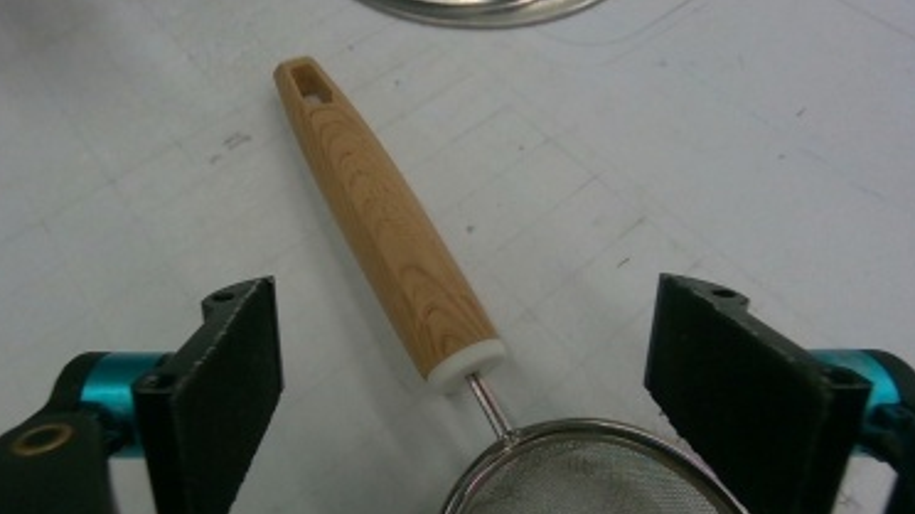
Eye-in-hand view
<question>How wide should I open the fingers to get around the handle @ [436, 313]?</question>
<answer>0.021 m.</answer>
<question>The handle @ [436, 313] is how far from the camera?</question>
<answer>0.125 m.</answer>
